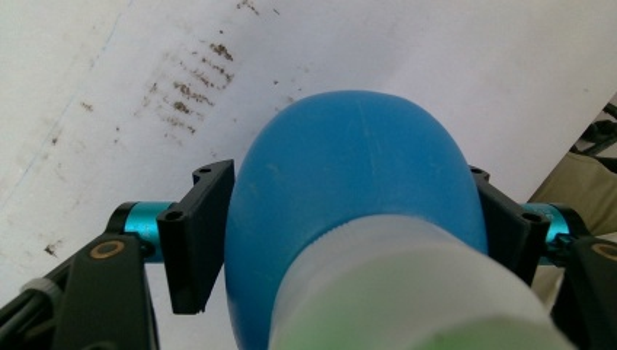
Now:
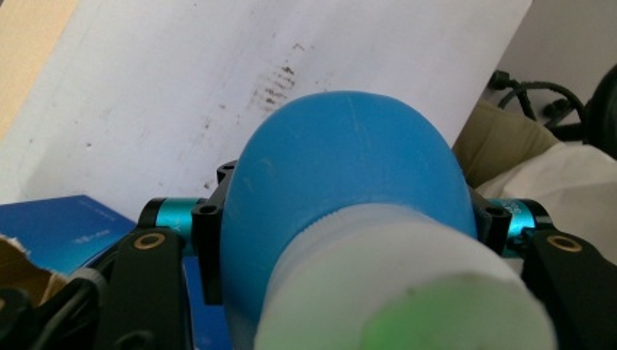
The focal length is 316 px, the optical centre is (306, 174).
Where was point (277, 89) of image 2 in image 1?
[197, 86]
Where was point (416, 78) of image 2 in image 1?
[465, 98]
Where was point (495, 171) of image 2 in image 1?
hidden
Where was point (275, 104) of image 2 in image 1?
[191, 114]
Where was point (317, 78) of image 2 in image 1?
[278, 73]
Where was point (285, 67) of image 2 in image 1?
[217, 45]
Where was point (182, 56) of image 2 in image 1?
out of view
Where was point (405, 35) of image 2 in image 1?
[458, 13]
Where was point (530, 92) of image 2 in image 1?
hidden
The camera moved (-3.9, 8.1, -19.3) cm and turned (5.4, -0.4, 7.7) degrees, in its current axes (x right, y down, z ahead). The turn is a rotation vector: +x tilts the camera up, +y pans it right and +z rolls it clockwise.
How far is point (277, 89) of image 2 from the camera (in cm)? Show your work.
In image 1: (197, 86)
Lens distortion: small
With the camera's turn undone = (197, 86) rotated by (-5.4, 0.4, -7.7) degrees = (193, 132)
Disparity in x = 193 − 277 = -84 px
Pixels from centre = 193 − 306 = -113 px
Depth = (focal length × move right − pixels from centre × move ahead) ÷ disparity = (316 × (-3.9) − (-113) × (-19.3)) ÷ (-84) = (-1232.4 − 2180.9) ÷ (-84) = -3413.3 ÷ (-84) = 40.6 cm
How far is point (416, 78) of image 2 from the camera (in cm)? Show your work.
In image 1: (465, 98)
Lens distortion: small
With the camera's turn undone = (465, 98) rotated by (-5.4, 0.4, -7.7) degrees = (455, 108)
Disparity in x = 455 − 416 = 39 px
Pixels from centre = 455 − 306 = 149 px
Depth = (focal length × move right − pixels from centre × move ahead) ÷ disparity = (316 × (-3.9) − 149 × (-19.3)) ÷ 39 = (-1232.4 − (-2875.7)) ÷ 39 = 1643.3 ÷ 39 = 42.1 cm
